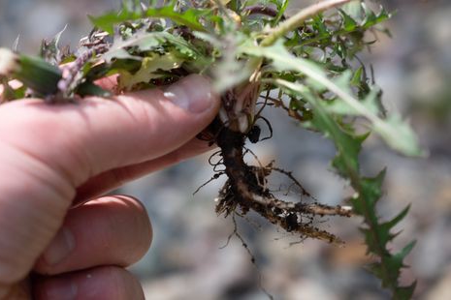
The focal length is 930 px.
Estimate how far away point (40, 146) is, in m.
0.244
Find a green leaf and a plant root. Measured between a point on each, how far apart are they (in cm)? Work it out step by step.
Green leaf: pixel (344, 94), depth ≈ 24.4 cm
Plant root: pixel (261, 196), depth ≈ 28.5 cm
Gap across the image ≈ 3.4 cm
Depth gap = 28.5 − 24.4 = 4.1 cm
Total distance = √(gap across the image² + depth gap²) = √(3.4² + 4.1²) = 5.3 cm
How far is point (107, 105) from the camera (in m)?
0.253
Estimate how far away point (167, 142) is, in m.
0.267
